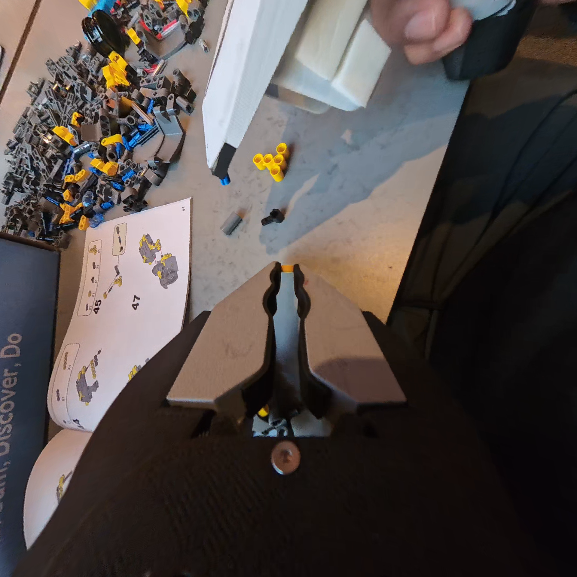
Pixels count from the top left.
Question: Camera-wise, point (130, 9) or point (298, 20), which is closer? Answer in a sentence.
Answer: Point (298, 20) is the nearer one.

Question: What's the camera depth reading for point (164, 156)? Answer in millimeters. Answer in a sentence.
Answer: I'd estimate 207 millimetres.

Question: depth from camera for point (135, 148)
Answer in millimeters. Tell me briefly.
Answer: Roughly 230 millimetres from the viewpoint.

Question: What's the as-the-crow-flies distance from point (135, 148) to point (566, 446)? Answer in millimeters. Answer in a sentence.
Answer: I get 342 millimetres.

